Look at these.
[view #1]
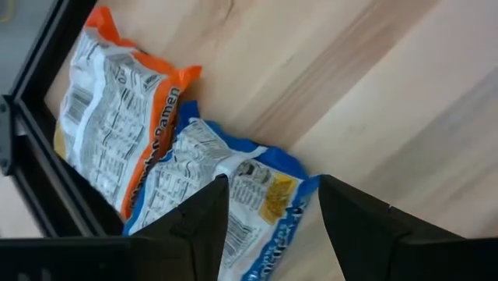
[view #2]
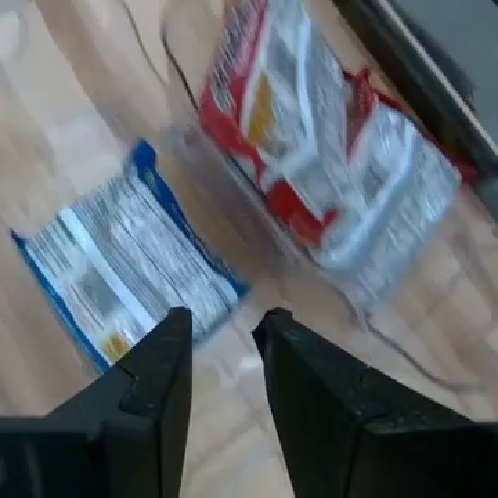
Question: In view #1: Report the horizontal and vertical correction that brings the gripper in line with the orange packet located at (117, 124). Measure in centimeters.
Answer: 9.9 left / 1.0 up

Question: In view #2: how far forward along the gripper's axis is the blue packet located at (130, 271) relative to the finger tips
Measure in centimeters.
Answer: 15.1

